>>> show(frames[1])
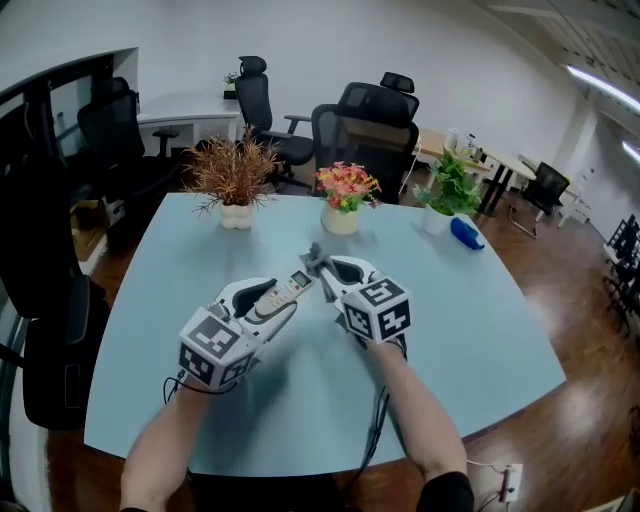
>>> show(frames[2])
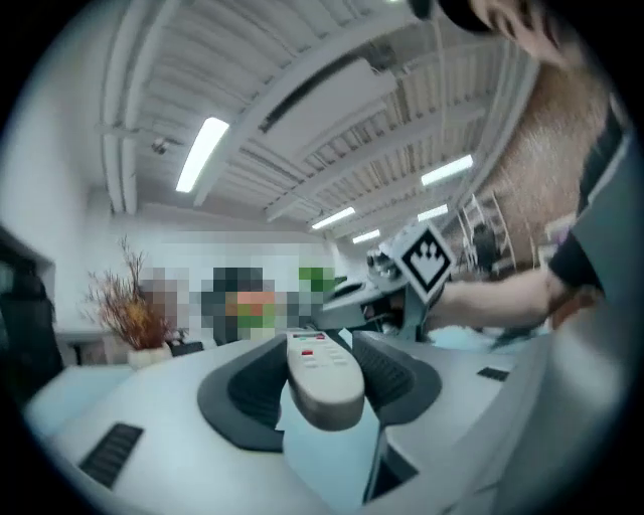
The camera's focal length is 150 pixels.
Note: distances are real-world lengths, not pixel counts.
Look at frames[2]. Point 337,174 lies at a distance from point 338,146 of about 0.52 m.
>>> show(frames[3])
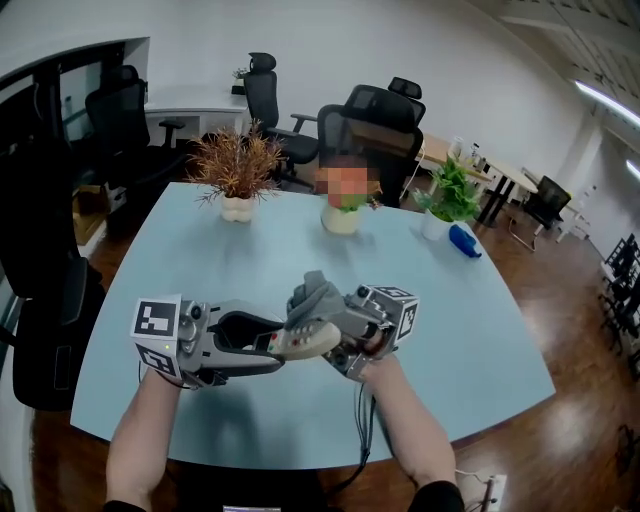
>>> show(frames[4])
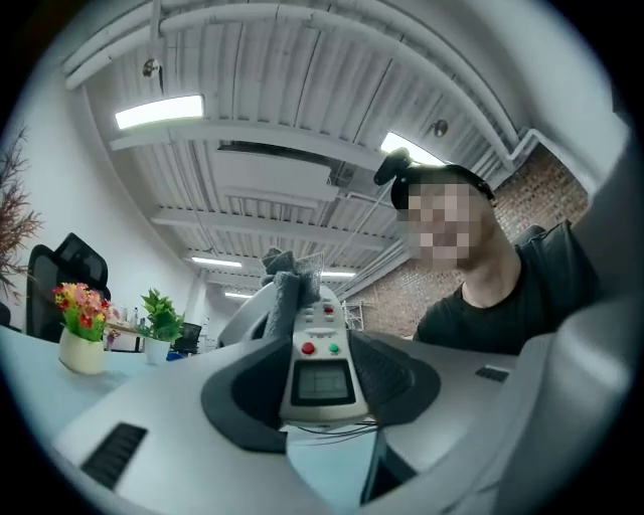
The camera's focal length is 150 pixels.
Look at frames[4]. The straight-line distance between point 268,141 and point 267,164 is 0.31 m.
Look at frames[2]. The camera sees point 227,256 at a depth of 2.77 m.
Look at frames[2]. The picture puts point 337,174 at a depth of 2.70 m.
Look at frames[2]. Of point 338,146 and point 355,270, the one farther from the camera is point 355,270.
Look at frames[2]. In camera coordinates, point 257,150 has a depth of 2.06 m.
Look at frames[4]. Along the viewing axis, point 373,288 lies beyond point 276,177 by 2.75 m.
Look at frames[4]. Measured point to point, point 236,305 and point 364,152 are 5.67 m apart.
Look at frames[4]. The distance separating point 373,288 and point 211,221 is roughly 4.70 m.
